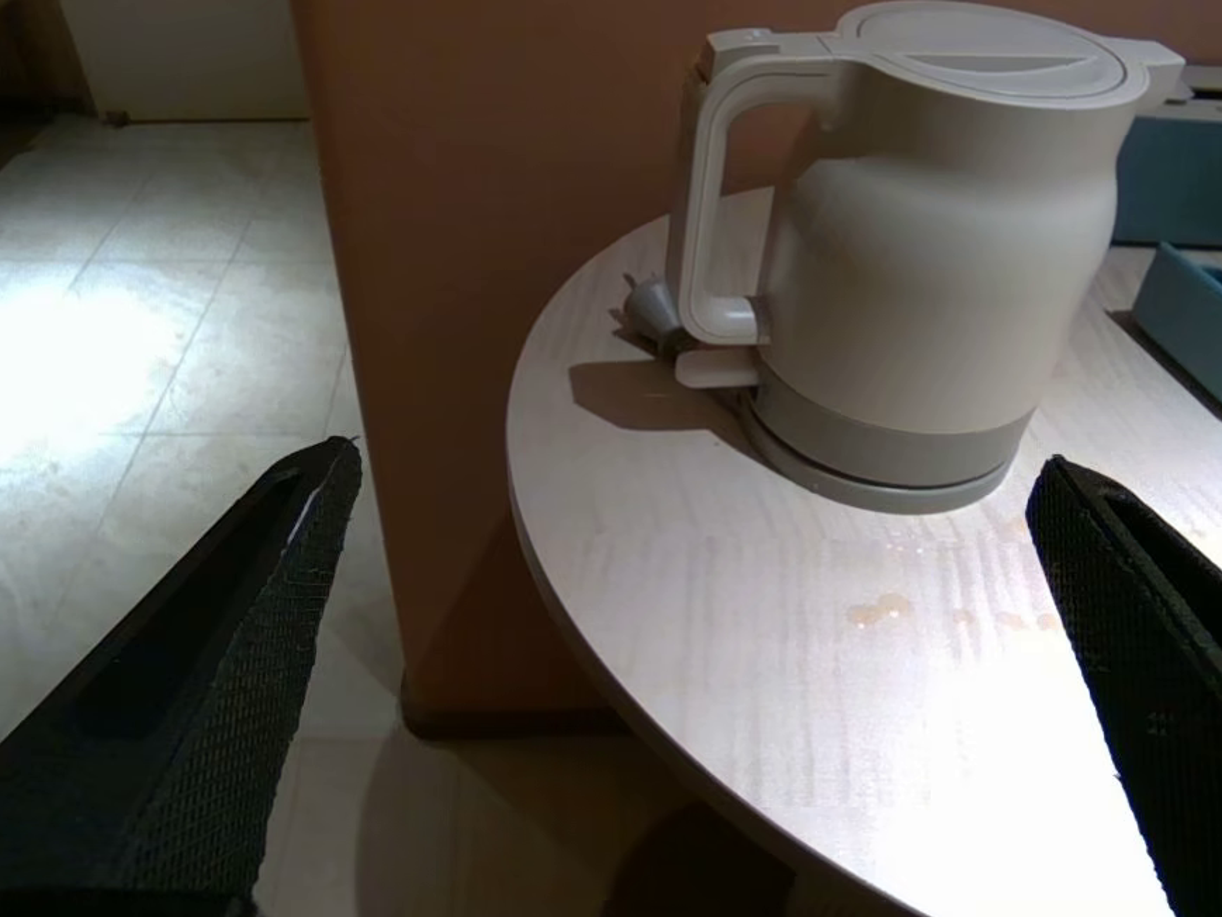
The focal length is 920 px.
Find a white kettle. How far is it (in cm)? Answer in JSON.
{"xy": [928, 241], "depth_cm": 32.6}
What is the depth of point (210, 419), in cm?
109.0
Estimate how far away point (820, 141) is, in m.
0.35
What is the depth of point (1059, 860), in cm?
29.5
